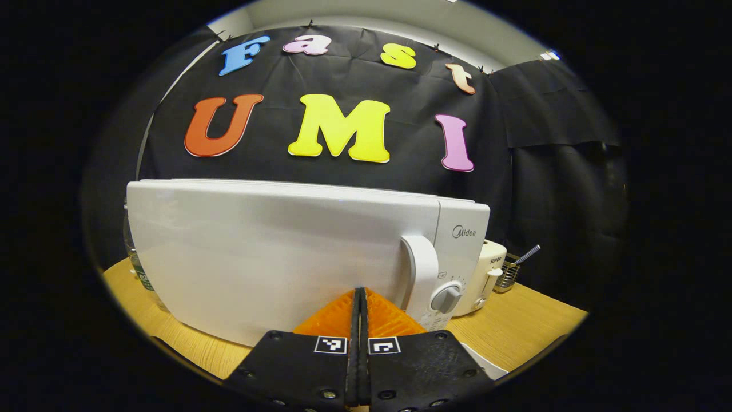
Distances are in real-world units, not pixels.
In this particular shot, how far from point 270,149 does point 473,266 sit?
1.948 feet

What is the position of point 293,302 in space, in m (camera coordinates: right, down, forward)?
(-0.054, 0.084, 0.118)

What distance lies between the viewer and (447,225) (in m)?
0.136

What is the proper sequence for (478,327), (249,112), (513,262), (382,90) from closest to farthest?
1. (478,327)
2. (513,262)
3. (249,112)
4. (382,90)

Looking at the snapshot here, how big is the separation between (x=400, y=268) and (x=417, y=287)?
0.025 meters

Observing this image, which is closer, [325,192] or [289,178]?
[325,192]

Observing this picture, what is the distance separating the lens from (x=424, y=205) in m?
0.129

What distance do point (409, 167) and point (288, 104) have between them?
0.494 metres

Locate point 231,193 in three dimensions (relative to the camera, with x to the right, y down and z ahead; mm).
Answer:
(-88, -12, 99)

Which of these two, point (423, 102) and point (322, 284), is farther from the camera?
point (423, 102)

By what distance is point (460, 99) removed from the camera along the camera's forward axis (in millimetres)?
632

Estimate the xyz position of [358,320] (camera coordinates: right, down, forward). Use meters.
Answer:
(-0.003, 0.074, 0.088)

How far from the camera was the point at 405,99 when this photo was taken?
595mm

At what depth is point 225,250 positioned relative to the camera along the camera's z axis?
10.2cm

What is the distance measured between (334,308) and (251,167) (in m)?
0.545

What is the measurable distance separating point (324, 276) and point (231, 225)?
0.078 m

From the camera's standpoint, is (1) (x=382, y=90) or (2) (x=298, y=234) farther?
(1) (x=382, y=90)

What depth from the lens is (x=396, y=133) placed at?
1.952 feet

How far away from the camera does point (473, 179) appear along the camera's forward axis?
0.652m

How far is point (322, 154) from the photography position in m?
0.541

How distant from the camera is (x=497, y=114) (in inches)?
26.27

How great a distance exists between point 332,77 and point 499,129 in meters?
0.847

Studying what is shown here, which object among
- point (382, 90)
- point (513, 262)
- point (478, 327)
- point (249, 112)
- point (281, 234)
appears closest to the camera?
point (281, 234)
